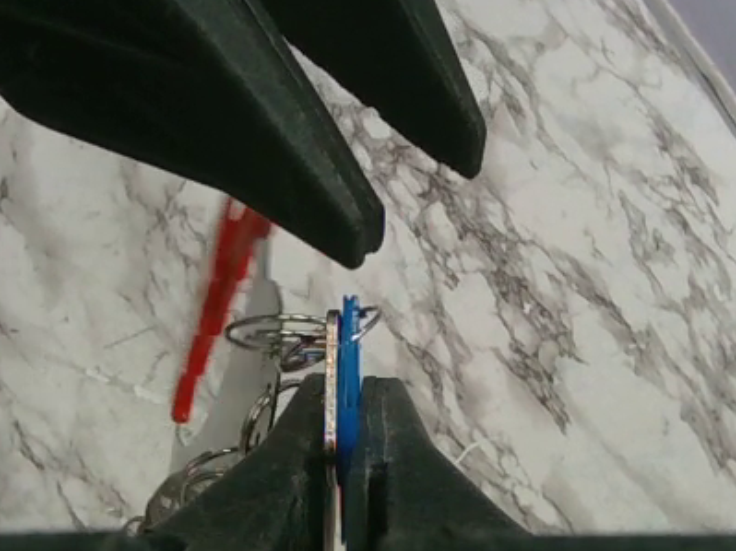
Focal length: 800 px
Input: hey which is further back, the spot at pixel x=524, y=65 or the spot at pixel x=78, y=323
Output: The spot at pixel x=524, y=65
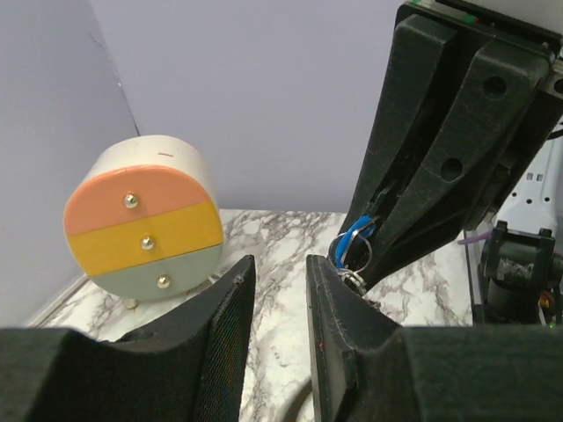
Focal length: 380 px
Input: hey which is further back, the spot at pixel x=517, y=90 or the spot at pixel x=1, y=141
Output: The spot at pixel x=1, y=141
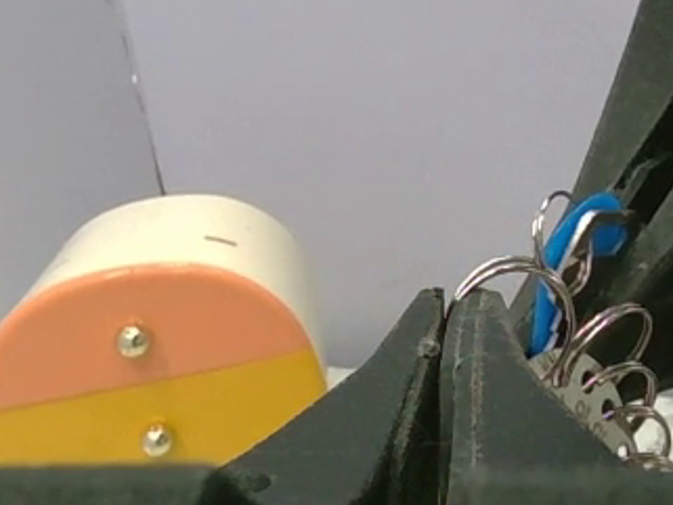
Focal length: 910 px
Input: hey which is further back, the spot at pixel x=22, y=332 or the spot at pixel x=212, y=36
Output: The spot at pixel x=212, y=36
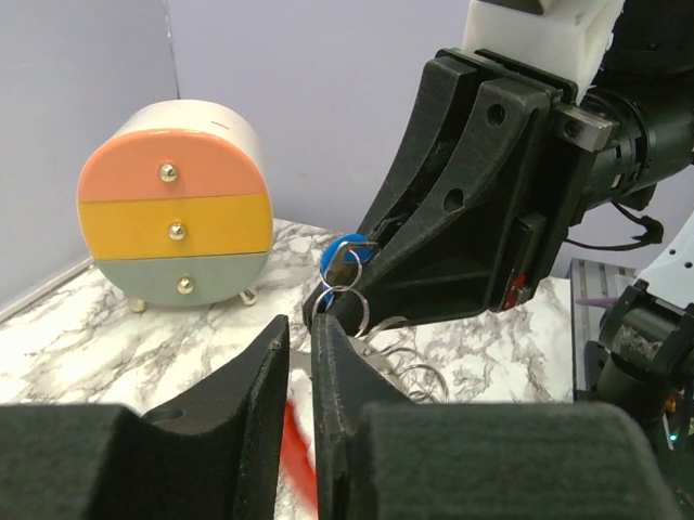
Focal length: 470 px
Input: hey which is further back, the spot at pixel x=480, y=103 or the spot at pixel x=487, y=272
Output: The spot at pixel x=487, y=272
